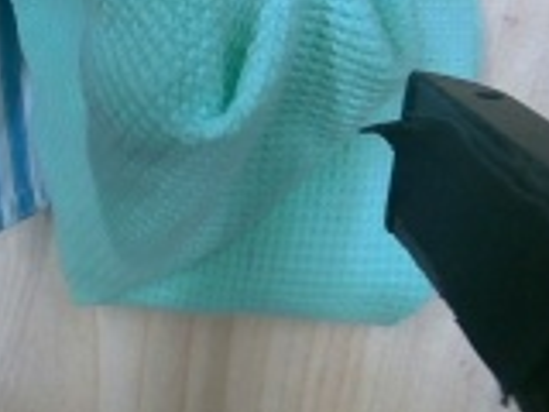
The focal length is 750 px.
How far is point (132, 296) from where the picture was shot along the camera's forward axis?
0.173 m

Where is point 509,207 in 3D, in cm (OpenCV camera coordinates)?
(2.5, 0.0, 9.0)

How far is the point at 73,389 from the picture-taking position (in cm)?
19.3

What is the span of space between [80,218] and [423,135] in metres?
0.072

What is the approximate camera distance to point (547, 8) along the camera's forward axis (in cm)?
18.4

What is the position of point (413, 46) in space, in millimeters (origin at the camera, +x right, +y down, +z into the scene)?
(28, -33, 162)

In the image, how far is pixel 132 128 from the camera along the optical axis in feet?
0.375

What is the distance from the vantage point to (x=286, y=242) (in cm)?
16.6

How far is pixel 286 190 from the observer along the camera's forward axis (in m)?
0.158

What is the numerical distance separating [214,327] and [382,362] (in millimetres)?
41

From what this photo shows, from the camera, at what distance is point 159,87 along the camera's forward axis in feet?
0.365

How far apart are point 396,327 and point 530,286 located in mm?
108

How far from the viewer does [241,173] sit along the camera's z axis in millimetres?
140

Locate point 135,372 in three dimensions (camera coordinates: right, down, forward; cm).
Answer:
(-3.6, 4.3, 19.3)

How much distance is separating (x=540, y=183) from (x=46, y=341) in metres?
0.142

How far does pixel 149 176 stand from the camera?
0.410ft
